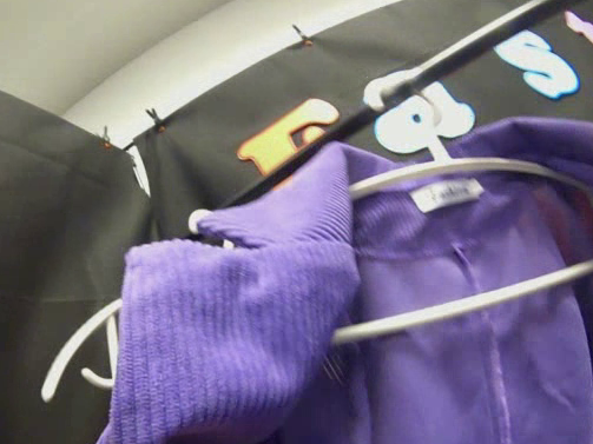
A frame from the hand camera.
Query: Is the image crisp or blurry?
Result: Somewhat blurry
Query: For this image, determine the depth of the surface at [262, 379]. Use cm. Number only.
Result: 10.5
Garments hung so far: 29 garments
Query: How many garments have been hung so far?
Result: 29 garments
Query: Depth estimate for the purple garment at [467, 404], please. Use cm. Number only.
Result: 16.3
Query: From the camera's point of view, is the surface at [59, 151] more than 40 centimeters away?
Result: yes
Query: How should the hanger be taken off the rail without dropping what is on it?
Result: Hold the hanger near its neck and lift the hook up and clear of the rail before moving it away.
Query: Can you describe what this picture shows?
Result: A purple corduroy garment hangs on a white hanger from a dark rail, in front of a black backdrop with colorful letter cutouts.
